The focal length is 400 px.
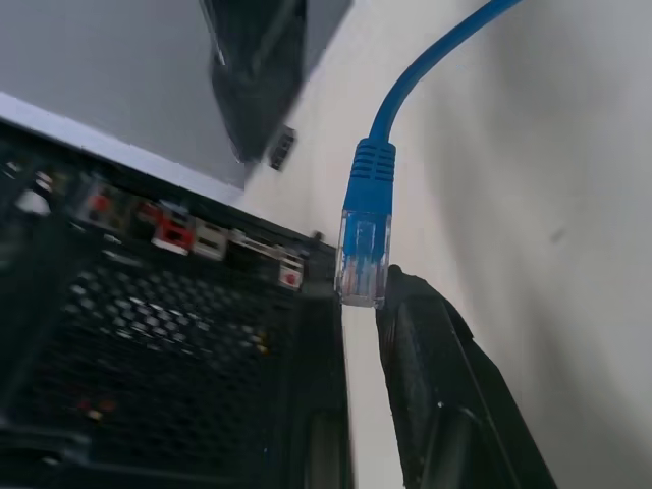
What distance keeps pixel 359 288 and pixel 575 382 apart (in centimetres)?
8.8

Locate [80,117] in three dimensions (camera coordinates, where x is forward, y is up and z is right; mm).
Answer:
(701, 230, -429)

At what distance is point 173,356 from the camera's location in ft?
0.682

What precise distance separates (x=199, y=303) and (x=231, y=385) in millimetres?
52

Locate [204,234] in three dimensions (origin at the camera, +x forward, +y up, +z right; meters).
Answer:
(0.268, 0.009, -0.080)

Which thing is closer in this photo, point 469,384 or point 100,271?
point 469,384

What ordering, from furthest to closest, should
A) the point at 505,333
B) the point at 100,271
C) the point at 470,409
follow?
the point at 100,271 → the point at 505,333 → the point at 470,409

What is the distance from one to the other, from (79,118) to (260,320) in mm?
658

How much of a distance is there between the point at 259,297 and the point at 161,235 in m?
0.072

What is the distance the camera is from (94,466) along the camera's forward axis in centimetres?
16.3

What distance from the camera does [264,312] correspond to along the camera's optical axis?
0.254 metres

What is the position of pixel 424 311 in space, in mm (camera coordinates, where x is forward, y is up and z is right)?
(75, -12, 18)

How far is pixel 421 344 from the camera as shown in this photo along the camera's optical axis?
0.069m

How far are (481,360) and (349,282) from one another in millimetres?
31

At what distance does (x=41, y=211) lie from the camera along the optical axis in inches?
8.72

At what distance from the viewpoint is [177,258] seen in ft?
0.807

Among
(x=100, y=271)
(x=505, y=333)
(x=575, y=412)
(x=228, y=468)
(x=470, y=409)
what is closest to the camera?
(x=470, y=409)

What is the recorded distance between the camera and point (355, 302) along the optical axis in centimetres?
8.8

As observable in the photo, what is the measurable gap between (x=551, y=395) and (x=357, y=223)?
3.75 inches

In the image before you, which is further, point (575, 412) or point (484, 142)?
point (484, 142)

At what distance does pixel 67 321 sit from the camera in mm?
192

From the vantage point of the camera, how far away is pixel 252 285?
262 millimetres

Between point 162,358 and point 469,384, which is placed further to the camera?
point 162,358
